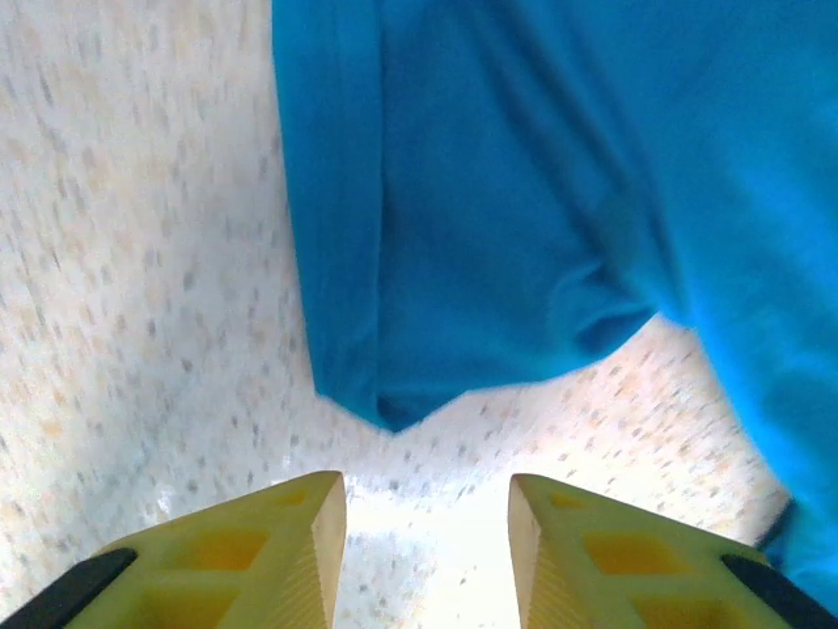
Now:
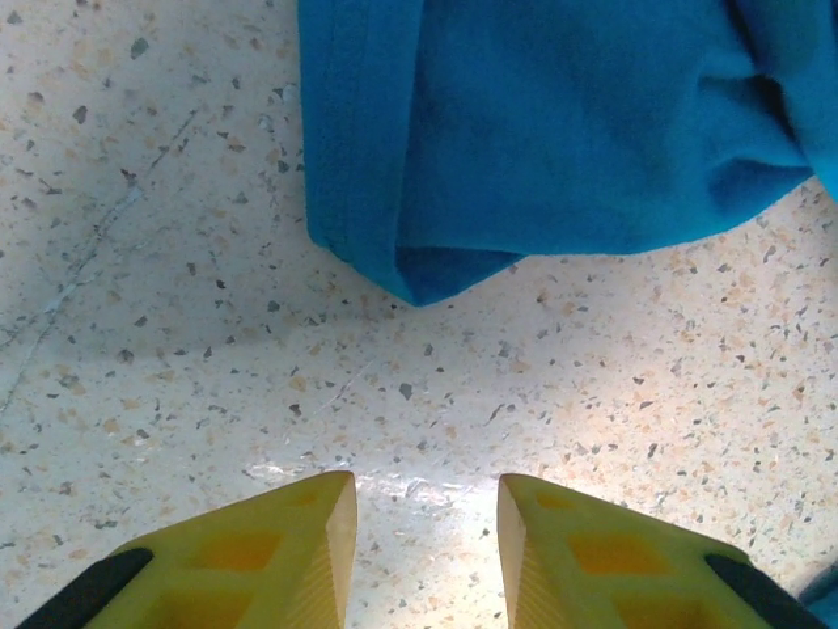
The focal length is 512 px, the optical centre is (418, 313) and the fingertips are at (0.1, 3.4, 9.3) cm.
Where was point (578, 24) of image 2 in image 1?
[482, 258]
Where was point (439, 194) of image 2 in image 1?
[403, 358]
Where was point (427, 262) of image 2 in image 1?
[399, 403]
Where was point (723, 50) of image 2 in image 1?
[577, 266]
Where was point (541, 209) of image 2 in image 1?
[473, 361]
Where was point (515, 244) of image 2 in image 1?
[458, 383]
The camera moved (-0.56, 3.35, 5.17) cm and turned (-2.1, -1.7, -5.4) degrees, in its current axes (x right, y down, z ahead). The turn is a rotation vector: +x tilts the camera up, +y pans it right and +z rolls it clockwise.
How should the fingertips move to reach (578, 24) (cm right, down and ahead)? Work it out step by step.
Same point in image 1: (482, 258)
Lens distortion: small
With the camera's turn undone = (482, 258) rotated by (2.1, 1.7, 5.4) degrees = (504, 246)
Parallax in y = 246 - 24 = 222 px
Pixels from centre = 246 - 313 = -67 px
Depth = (focal length * move down - pixels from centre * move ahead) / parallax = (512 * 3.35 - (-67) * 5.17) / 222 = (1715.2 - (-346.39)) / 222 = 2061.59 / 222 = 9.3 cm
Right of the camera = (x - centre x) * depth / focal length = (578 - 418) * 9.3 / 512 = 2.9 cm
Down from the camera = (y - centre y) * depth / focal length = (24 - 313) * 9.3 / 512 = -5.2 cm
Offset = (right, down, depth) - fingertips = (2.9, -5.2, 9.3) - (0.1, 3.4, 9.3) = (2.8, -8.6, 0.0) cm
Would the fingertips close on that exact spot? no
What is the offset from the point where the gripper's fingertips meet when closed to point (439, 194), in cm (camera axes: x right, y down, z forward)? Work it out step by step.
Same point in image 1: (403, 358)
Lens distortion: small
With the camera's turn undone = (403, 358) rotated by (2.1, 1.7, 5.4) degrees = (415, 338)
Parallax in y = 338 - 194 = 144 px
Pixels from centre = 338 - 313 = 25 px
Depth = (focal length * move down - pixels from centre * move ahead) / parallax = (512 * 3.35 - 25 * 5.17) / 144 = (1715.2 - 129.25) / 144 = 1585.95 / 144 = 11.0 cm
Right of the camera = (x - centre x) * depth / focal length = (439 - 418) * 11.0 / 512 = 0.5 cm
Down from the camera = (y - centre y) * depth / focal length = (194 - 313) * 11.0 / 512 = -2.6 cm
Offset = (right, down, depth) - fingertips = (0.5, -2.6, 11.0) - (0.1, 3.4, 9.3) = (0.4, -6.0, 1.7) cm
Would the fingertips close on that exact spot? no
